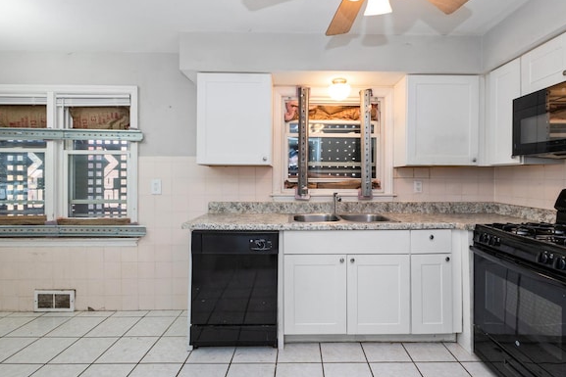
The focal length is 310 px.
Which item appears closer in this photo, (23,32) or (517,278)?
(517,278)

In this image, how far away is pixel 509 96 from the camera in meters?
2.09

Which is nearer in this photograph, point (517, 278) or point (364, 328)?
point (517, 278)

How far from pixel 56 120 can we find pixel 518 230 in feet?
11.6

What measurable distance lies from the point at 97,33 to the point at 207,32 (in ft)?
2.86

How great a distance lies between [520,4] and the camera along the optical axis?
1.89 metres

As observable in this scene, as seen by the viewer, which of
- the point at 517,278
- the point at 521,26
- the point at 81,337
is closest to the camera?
the point at 517,278

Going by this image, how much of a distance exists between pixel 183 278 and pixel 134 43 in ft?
6.64

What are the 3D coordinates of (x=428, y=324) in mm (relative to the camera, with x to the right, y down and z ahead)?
(988, 925, 2108)

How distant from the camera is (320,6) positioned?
1.96m

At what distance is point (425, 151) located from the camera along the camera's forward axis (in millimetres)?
2382

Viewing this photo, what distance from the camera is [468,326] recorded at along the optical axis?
2.05 m

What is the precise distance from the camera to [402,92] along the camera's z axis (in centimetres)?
245

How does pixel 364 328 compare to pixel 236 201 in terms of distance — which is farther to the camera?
pixel 236 201

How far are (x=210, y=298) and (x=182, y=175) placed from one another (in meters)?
1.15

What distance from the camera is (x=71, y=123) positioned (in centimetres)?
284

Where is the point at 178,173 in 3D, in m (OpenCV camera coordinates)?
(-0.92, -0.13, 2.79)

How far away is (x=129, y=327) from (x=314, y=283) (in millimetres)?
1500

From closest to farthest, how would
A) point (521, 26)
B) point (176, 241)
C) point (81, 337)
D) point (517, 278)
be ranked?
1. point (517, 278)
2. point (521, 26)
3. point (81, 337)
4. point (176, 241)

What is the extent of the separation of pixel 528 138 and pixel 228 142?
6.54ft

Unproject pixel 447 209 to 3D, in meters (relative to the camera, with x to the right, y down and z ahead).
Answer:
(1.44, 0.18, 2.67)

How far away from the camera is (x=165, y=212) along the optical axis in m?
2.80

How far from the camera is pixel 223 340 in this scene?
2.12 meters
